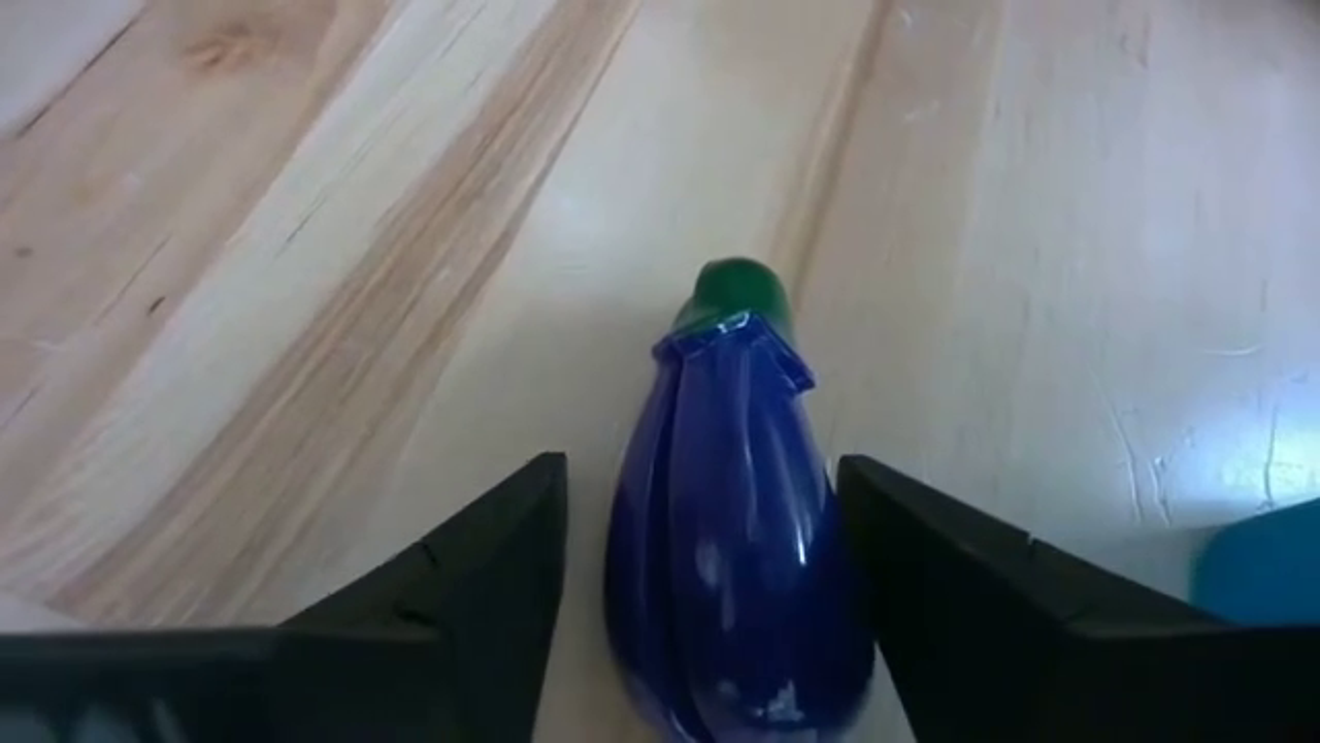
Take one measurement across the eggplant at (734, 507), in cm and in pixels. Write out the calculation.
Physical size ~ 3.1 cm
Opposite edges: (610, 530), (831, 491)
Size in the image = sqrt((831 - 610)**2 + (530 - 491)**2) = 224 px
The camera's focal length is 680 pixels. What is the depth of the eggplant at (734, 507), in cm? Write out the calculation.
Depth = focal length * physical size / size in the image = 680 * 3.1 / 224 = 9.4 cm
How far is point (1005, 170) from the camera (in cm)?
15.8
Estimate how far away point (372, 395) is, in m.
0.110
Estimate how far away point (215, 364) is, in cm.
10.7
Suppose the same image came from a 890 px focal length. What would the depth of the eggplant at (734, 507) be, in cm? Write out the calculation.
Depth = focal length * physical size / size in the image = 890 * 3.1 / 224 = 12.3 cm
